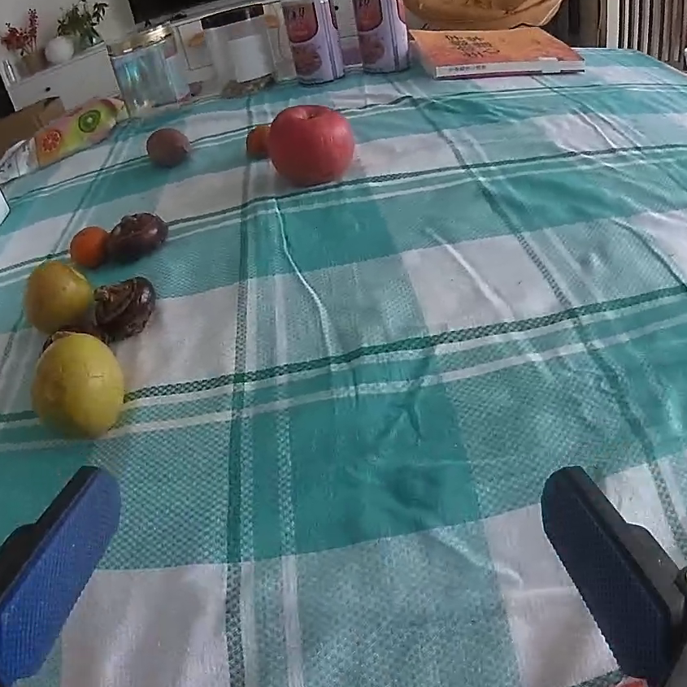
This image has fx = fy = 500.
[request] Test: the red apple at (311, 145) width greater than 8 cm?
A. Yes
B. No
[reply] B.
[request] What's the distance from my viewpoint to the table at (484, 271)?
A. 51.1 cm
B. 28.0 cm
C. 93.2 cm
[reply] B.
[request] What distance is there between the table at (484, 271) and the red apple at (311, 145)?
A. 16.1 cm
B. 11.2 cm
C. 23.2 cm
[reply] A.
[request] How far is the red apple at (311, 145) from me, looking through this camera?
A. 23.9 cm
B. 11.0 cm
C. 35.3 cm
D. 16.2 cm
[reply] C.
